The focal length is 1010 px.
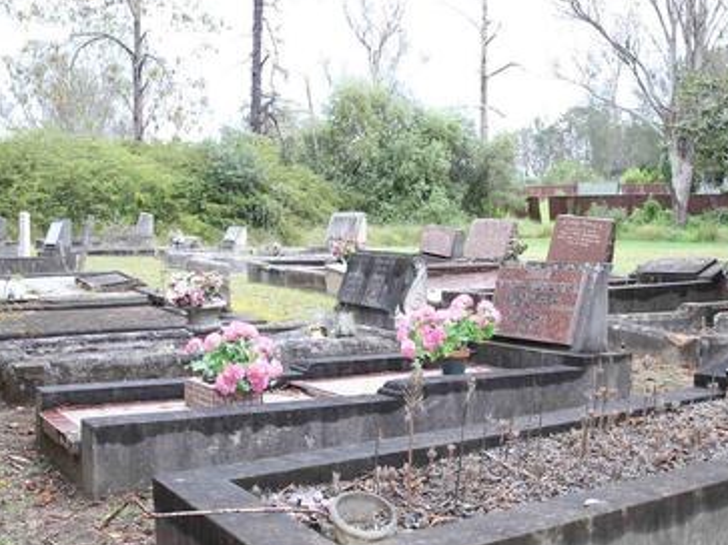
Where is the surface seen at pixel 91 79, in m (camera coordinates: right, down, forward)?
(-12.37, -8.78, 46.58)

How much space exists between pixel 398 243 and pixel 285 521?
2676 centimetres

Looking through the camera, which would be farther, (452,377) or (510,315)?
(510,315)

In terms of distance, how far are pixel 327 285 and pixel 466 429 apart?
11277mm

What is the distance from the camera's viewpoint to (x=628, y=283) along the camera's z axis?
14.2 metres

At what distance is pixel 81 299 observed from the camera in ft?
39.9

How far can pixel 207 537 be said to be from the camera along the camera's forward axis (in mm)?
3713

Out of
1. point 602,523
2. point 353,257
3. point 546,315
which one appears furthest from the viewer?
point 353,257

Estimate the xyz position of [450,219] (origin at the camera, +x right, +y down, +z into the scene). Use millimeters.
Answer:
(3039, -1866, 35317)

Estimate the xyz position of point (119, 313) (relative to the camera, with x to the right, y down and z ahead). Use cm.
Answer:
(-261, 44, 1086)

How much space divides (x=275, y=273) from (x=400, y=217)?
17.3m

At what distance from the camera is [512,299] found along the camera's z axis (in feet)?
26.7

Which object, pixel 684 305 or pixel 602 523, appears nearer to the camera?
pixel 602 523

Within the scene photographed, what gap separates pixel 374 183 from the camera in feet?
115

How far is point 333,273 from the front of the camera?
52.3ft

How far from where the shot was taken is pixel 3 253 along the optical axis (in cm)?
1958

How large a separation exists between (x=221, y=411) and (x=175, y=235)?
20973 millimetres

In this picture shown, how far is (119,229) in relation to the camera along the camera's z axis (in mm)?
28004

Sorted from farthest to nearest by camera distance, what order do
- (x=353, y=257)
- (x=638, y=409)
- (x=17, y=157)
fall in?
(x=17, y=157)
(x=353, y=257)
(x=638, y=409)

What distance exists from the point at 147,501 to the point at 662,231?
31931 millimetres

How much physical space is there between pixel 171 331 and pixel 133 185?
67.9 ft

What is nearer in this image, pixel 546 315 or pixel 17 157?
pixel 546 315

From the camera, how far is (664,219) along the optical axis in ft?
127
